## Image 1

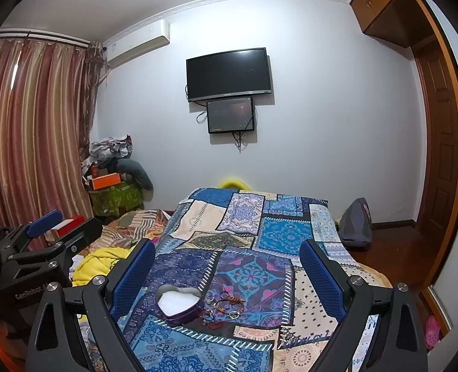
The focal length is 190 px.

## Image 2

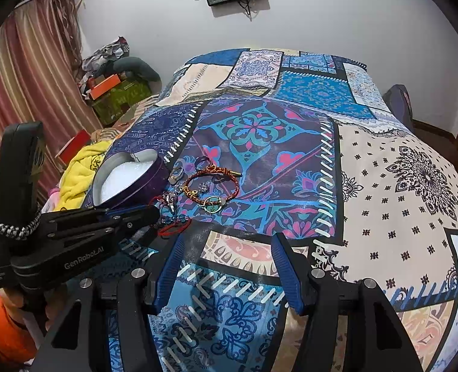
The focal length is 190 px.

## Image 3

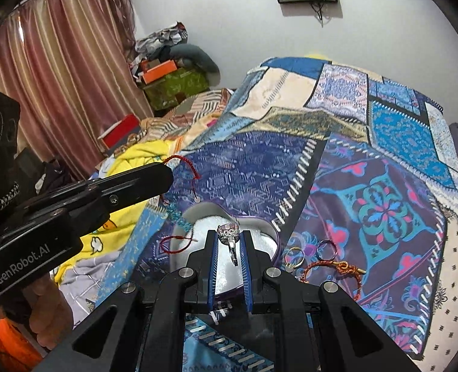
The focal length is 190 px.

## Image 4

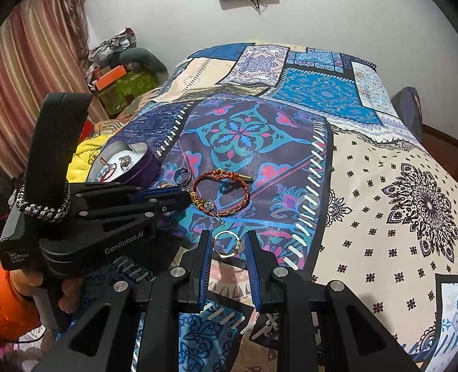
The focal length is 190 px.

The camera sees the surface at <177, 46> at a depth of 1.25 meters.
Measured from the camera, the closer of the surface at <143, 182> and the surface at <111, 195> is the surface at <111, 195>.
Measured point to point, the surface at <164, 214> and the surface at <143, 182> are 0.06 meters apart.
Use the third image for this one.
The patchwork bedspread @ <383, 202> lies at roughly 0.15 meters from the camera.
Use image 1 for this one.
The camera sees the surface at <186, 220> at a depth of 0.80 meters.
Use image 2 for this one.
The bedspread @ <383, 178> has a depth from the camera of 0.14 meters.
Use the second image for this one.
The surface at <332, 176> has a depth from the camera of 0.17 meters.
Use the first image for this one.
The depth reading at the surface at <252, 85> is 1.39 meters.
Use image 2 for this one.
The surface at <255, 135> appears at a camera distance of 0.22 meters.
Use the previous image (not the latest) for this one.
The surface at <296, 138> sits 0.25 meters from the camera.
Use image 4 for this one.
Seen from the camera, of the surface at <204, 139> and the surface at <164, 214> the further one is the surface at <204, 139>.
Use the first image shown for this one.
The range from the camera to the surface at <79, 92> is 1.46 meters.
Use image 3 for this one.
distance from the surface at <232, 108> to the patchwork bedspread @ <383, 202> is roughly 0.43 meters
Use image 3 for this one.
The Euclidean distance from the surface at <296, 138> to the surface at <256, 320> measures 0.23 meters.
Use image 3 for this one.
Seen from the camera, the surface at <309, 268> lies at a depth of 0.15 meters.
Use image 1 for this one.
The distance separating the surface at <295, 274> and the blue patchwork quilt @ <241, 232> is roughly 0.34 meters.
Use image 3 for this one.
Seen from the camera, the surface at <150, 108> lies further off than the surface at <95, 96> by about 0.37 meters.
